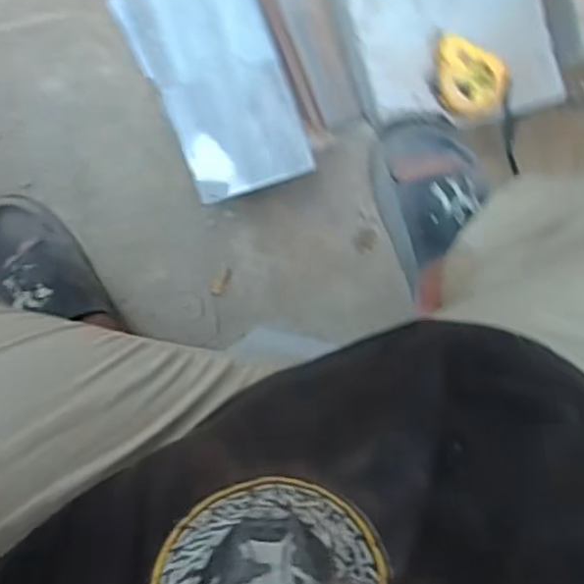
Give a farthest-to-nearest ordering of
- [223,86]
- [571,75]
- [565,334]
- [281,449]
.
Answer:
1. [571,75]
2. [223,86]
3. [565,334]
4. [281,449]

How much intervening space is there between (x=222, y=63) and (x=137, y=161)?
0.147 meters

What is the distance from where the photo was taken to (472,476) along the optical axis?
0.889ft

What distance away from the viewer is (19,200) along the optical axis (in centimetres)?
67.6

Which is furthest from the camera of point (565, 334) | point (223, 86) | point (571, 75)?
point (571, 75)

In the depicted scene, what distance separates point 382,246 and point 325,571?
525mm

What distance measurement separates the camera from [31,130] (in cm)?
68.3

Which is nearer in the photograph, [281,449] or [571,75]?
[281,449]

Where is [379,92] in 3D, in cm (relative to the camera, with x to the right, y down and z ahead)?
(9.0, -20.4, 64.7)

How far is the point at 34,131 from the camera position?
0.684 meters

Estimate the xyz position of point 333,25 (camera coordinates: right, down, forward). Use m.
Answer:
(0.044, -0.282, 0.664)

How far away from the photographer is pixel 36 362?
0.360 m

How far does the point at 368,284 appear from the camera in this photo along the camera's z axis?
743 millimetres

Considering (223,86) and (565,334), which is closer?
(565,334)

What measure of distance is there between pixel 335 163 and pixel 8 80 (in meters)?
0.349

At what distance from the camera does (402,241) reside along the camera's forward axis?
0.717m

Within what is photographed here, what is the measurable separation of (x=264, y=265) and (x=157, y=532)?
49.4 centimetres

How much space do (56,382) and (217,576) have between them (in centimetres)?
16.4

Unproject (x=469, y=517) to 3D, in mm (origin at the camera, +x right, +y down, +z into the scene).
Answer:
(67, 83, 254)

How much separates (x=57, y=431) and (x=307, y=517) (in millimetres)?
155

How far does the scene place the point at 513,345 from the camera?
0.364 m

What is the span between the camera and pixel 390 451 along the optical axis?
0.912 feet
